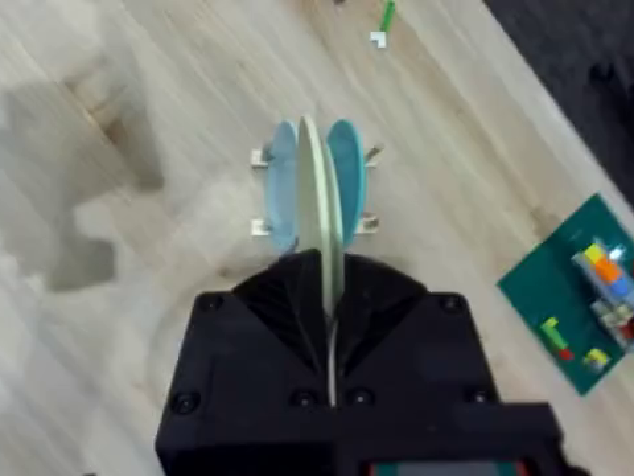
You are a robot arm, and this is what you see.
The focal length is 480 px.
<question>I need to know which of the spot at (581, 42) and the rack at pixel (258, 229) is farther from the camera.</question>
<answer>The spot at (581, 42).</answer>
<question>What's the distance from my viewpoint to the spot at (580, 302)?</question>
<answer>0.530 m.</answer>
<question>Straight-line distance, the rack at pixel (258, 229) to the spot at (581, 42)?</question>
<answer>1.532 m.</answer>
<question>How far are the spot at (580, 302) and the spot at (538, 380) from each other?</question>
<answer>0.098 m.</answer>
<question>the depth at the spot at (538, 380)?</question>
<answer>0.525 m.</answer>
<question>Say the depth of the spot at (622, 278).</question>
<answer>0.462 m.</answer>
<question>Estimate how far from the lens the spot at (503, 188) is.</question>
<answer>0.524 m.</answer>
